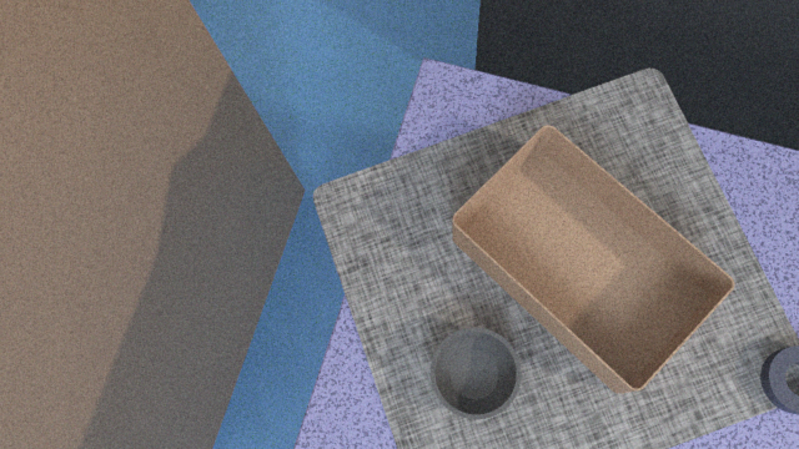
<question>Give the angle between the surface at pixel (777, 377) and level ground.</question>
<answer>0°</answer>
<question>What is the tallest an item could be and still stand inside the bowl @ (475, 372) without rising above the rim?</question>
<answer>1.2in</answer>
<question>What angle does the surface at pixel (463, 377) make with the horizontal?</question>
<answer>0°</answer>
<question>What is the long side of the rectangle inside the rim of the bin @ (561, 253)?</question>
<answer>8.7in</answer>
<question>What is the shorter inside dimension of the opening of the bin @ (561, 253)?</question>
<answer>5.2in</answer>
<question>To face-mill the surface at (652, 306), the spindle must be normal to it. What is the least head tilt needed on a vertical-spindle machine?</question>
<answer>0°</answer>
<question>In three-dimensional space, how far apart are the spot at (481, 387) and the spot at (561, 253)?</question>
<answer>6.1in</answer>
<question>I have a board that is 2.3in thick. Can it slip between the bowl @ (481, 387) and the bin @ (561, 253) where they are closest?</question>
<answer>No</answer>
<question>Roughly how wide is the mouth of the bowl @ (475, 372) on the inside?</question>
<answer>2.9in</answer>
